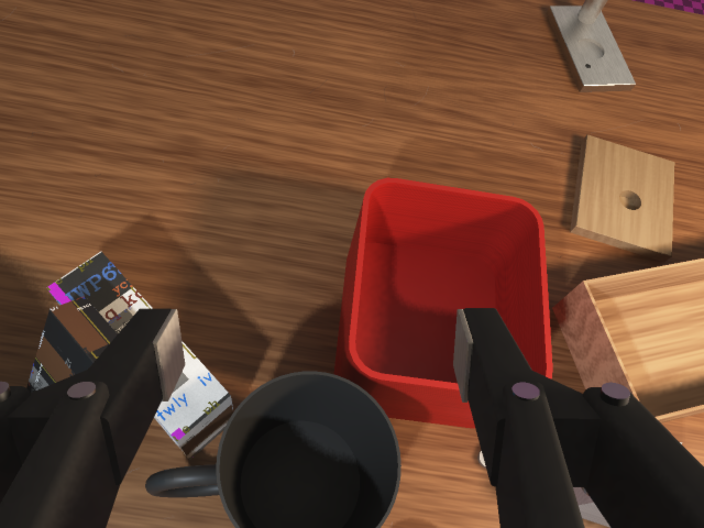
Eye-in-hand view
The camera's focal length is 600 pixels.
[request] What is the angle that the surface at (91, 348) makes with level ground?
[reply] 30 degrees
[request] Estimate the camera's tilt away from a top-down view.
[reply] 28 degrees
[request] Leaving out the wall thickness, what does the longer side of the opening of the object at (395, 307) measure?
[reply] 5 inches
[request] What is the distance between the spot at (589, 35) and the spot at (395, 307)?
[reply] 14 inches
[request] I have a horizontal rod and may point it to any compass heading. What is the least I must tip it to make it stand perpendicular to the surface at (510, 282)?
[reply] 0 degrees
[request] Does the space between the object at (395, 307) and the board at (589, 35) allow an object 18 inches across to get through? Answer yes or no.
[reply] no
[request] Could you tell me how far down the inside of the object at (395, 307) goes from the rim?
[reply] 3 inches
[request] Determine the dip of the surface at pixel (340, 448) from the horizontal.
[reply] 1 degree
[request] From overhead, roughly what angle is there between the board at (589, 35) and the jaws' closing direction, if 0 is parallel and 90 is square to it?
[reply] 80 degrees
